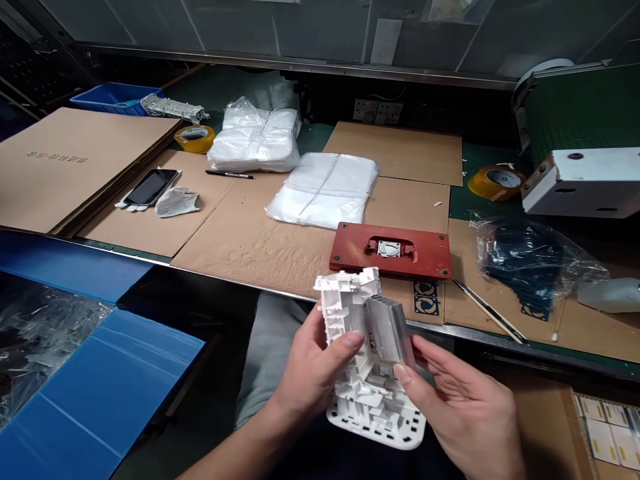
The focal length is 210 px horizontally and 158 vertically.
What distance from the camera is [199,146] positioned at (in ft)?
2.065

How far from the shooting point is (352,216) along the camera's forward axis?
0.492 metres

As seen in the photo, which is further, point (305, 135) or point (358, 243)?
point (305, 135)

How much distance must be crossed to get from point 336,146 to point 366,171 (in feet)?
0.527

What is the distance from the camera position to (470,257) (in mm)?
438

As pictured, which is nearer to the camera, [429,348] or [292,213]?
[429,348]

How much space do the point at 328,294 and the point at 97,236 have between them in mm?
594

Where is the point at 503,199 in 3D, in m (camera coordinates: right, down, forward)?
(0.454, -0.132, 0.518)

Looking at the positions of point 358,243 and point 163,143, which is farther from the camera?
point 163,143

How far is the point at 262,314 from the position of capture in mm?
577

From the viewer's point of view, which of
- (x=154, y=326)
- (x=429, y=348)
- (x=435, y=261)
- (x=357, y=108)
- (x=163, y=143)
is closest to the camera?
(x=429, y=348)

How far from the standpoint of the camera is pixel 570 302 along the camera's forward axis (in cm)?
38.5

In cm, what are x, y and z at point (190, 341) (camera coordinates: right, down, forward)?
(-22.4, 23.3, 37.7)

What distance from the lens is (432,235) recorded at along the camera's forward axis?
398mm

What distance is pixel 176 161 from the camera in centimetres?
62.1

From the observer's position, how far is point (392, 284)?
41.9cm

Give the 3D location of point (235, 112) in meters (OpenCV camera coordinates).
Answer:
(-0.246, -0.499, 0.633)

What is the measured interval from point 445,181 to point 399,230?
0.939 ft

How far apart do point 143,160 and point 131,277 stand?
1.353 ft

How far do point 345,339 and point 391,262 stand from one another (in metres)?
0.228

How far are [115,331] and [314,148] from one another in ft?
2.405

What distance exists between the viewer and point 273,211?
500mm

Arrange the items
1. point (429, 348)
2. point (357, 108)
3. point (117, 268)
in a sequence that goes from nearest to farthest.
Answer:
1. point (429, 348)
2. point (117, 268)
3. point (357, 108)
